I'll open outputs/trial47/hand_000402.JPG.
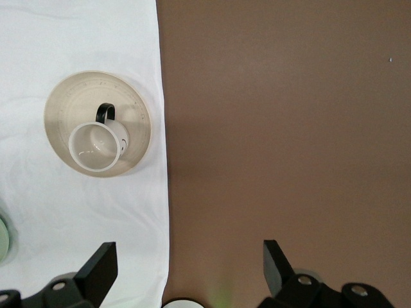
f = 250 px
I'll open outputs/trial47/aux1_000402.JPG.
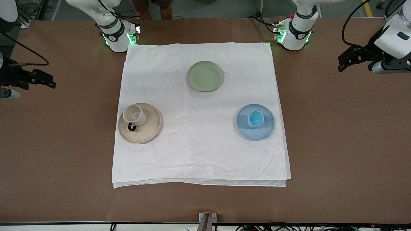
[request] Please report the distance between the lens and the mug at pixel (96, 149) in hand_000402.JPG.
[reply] The mug at pixel (96, 149) in hand_000402.JPG lies at roughly 55.3 cm from the camera.
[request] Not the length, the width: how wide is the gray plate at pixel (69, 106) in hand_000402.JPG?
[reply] The physical width of the gray plate at pixel (69, 106) in hand_000402.JPG comes out to 23.0 cm.
